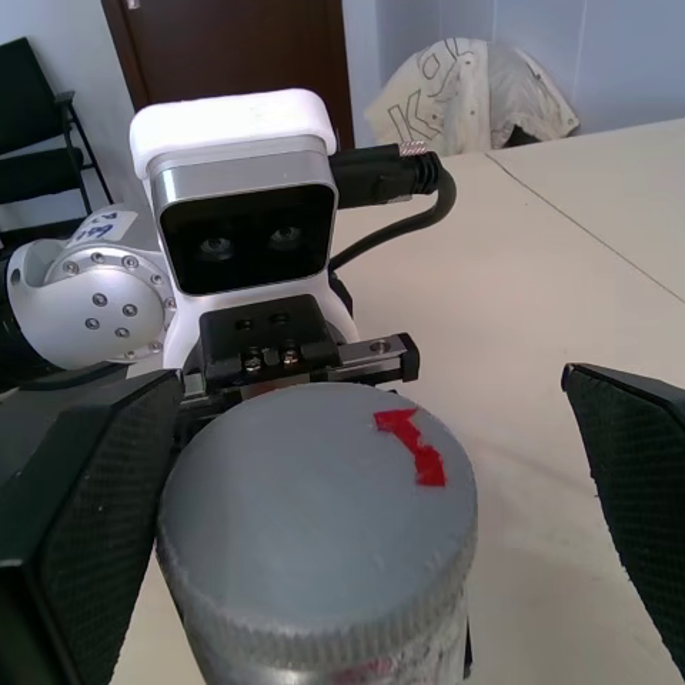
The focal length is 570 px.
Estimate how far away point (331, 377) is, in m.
0.16
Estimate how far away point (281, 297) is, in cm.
17.1
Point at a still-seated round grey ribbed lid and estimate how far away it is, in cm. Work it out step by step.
Location: (307, 550)
Edge pixels: (159, 525), (475, 525)
Size in the image = 475 - 159 = 316 px
Real size: about 4.3 cm
Depth = focal length * real size / size in the image = 570 * 4.3 / 316 = 7.8 cm
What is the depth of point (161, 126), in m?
0.13
